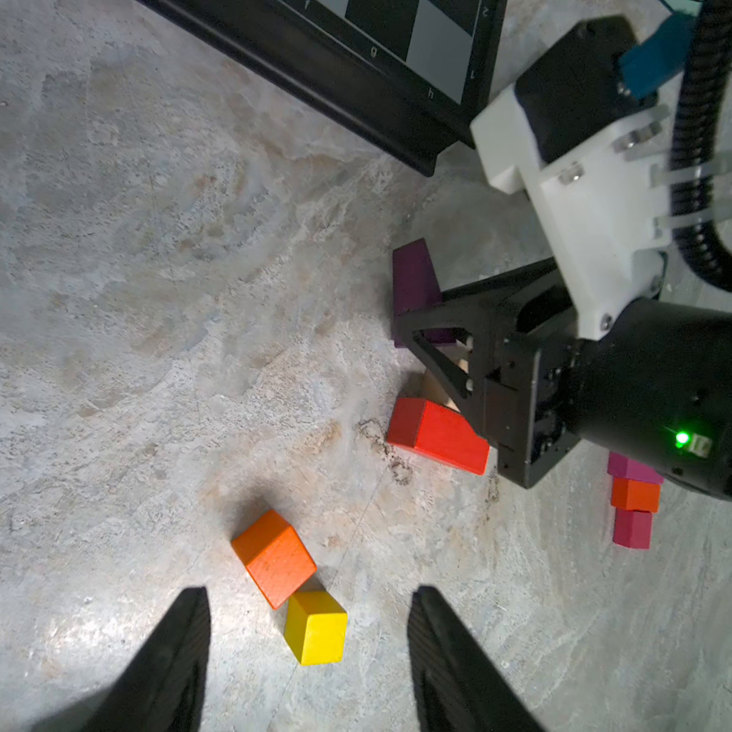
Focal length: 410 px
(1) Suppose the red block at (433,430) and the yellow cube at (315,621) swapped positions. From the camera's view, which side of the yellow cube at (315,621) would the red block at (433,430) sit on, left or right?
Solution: left
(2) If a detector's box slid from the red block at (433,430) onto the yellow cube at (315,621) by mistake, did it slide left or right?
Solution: left
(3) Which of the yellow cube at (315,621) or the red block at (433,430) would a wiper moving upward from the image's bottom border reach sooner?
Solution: the yellow cube
